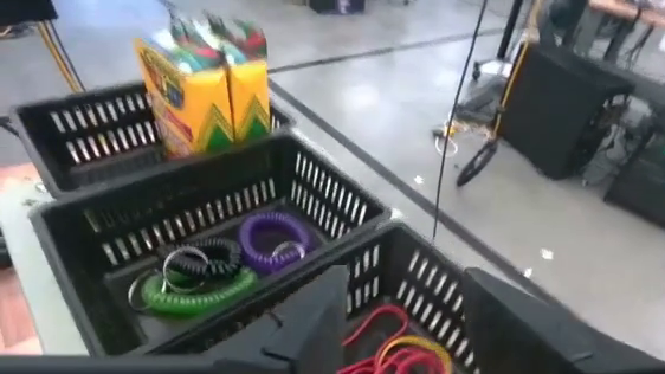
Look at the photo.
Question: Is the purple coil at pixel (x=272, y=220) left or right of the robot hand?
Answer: Left!

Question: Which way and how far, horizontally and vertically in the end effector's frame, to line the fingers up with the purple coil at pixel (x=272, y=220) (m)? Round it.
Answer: You'd move 0.08 metres left and 0.04 metres down.

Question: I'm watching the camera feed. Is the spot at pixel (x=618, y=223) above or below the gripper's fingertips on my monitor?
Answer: In the image, the spot at pixel (x=618, y=223) is above the gripper's fingertips.

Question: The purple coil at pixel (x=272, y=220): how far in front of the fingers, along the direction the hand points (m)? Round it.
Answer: 0.16 metres along the approach axis.

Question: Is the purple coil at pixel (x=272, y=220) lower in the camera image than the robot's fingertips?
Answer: No.

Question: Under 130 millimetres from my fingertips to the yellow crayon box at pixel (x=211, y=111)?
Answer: no

